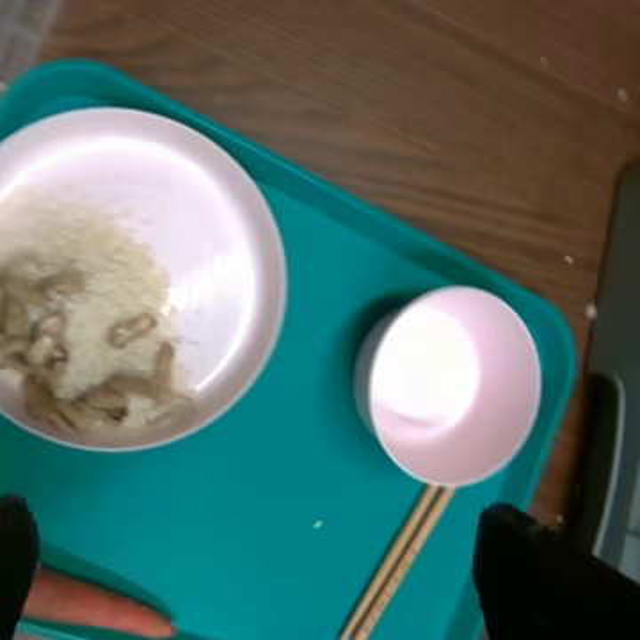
[request] Would at least one of these be false in the camera view: 'the carrot is left of the gripper', 'the gripper is right of the carrot'?
(1) yes
(2) no
[reply] (2)
[request] Should a rope on the carrot be pulled leftwards to centre it in the frame?
(1) no
(2) yes
[reply] (1)
